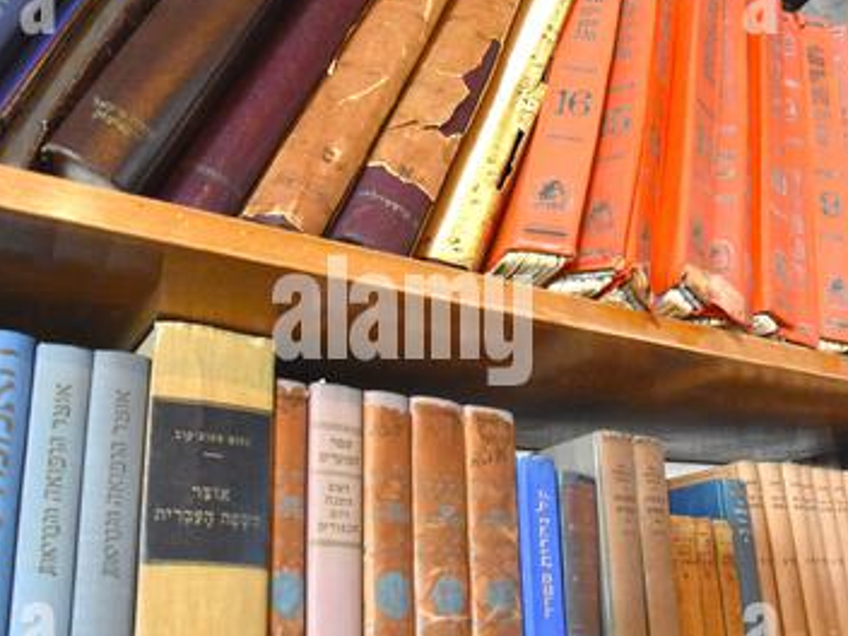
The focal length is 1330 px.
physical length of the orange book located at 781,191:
0.272 m
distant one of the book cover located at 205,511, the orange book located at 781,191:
the orange book
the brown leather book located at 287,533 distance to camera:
0.900 m
